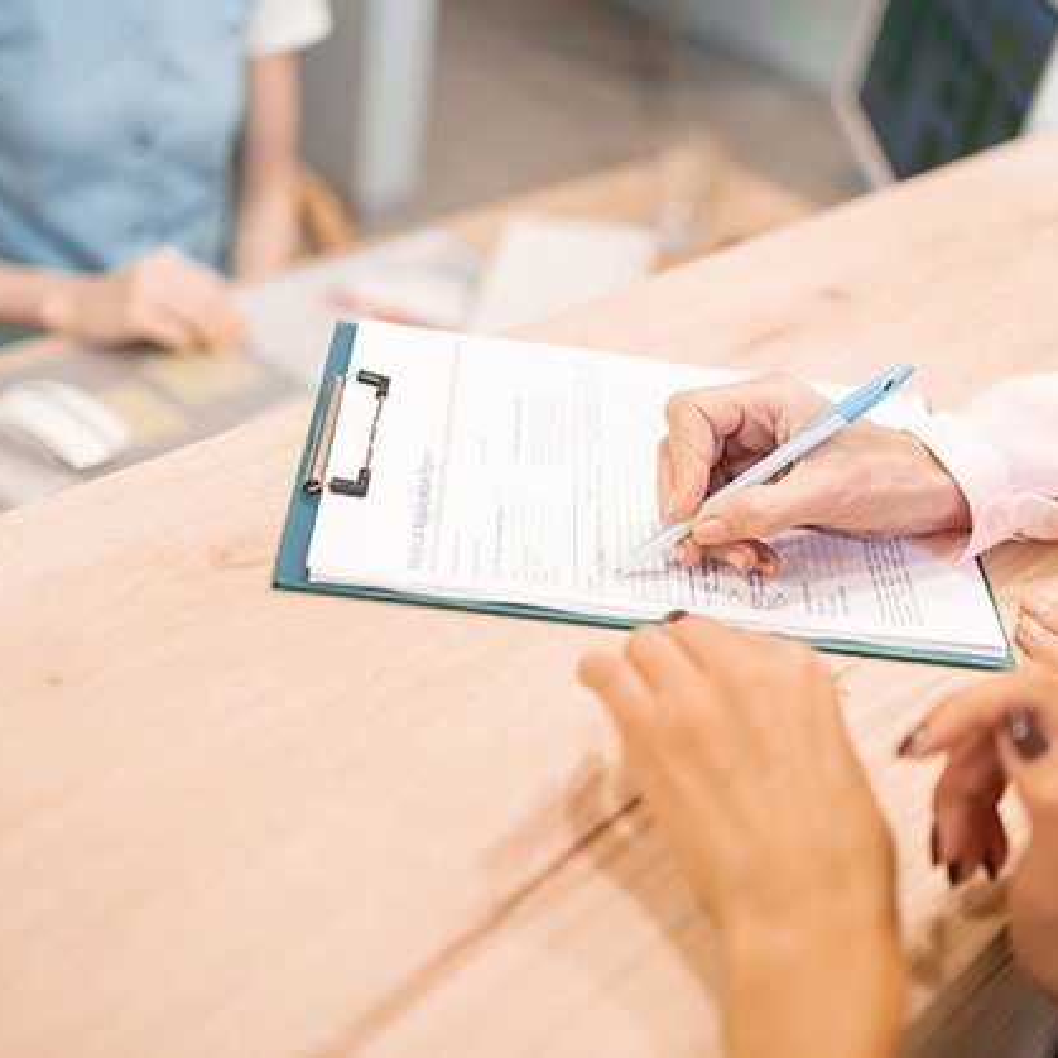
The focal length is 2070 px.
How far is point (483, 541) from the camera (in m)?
0.810
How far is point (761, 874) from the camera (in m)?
0.678
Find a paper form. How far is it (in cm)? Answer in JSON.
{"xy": [587, 501], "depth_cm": 84.5}
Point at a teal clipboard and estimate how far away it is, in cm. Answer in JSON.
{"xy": [309, 516], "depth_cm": 80.6}
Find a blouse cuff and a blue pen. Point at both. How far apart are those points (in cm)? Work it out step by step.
Blouse cuff: pixel (973, 475), depth ≈ 87.4 cm
Blue pen: pixel (781, 458), depth ≈ 82.9 cm
Difference across the image ≈ 8.3 cm
Depth difference = 87.4 - 82.9 = 4.5 cm
Total distance = √(difference across the image² + depth difference²) = √(8.3² + 4.5²) = 9.4 cm
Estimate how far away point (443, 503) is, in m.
0.820
